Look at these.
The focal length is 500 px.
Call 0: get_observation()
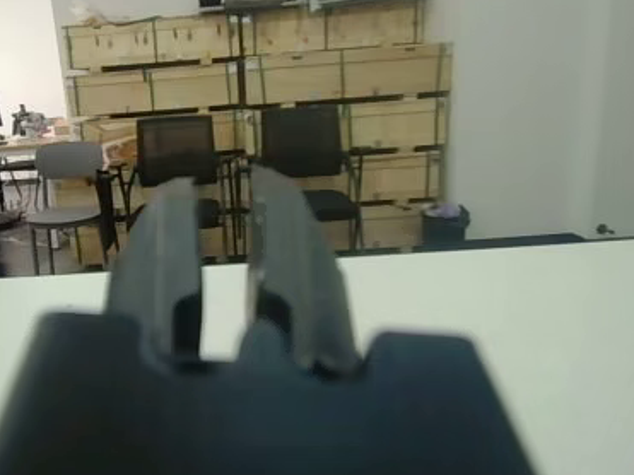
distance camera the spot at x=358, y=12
9.2ft from the camera.
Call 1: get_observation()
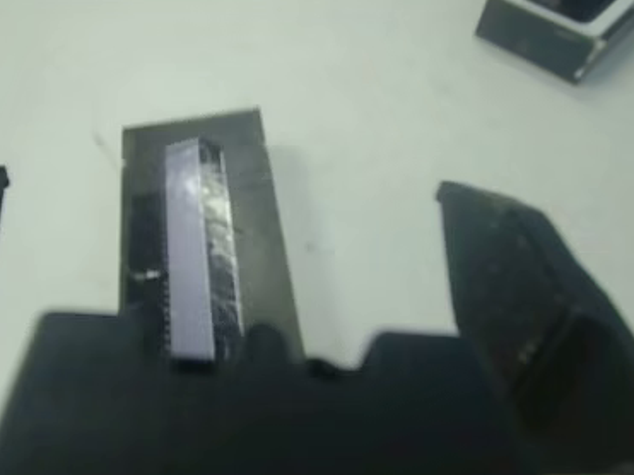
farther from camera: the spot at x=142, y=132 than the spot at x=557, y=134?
no
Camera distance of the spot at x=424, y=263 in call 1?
Estimated at 0.6ft.
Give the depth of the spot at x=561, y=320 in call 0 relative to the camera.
Roughly 1.7ft from the viewpoint.
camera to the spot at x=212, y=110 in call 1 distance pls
Its depth is about 0.7ft.
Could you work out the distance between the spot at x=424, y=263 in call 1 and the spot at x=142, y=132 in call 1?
Best guess: 0.4ft.
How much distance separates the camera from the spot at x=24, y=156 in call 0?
I'd say 7.2ft.
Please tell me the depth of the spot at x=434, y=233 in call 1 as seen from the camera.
Close to 0.6ft.
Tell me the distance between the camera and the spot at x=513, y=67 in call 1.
I'd estimate 0.8ft.
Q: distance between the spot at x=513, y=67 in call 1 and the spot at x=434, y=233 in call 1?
About 0.3ft, straight-line.
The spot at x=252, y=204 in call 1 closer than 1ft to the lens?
yes
